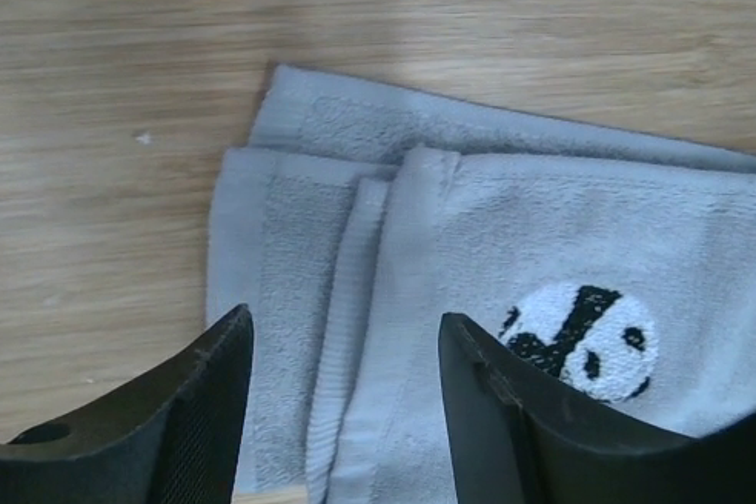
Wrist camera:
fingertip plane to the black-and-white panda motif: 24 millimeters.
the black-and-white panda motif L-R distance from jaws: Right 78 millimeters.
distance, fingertips to the towel at (686, 294): 128 millimeters.
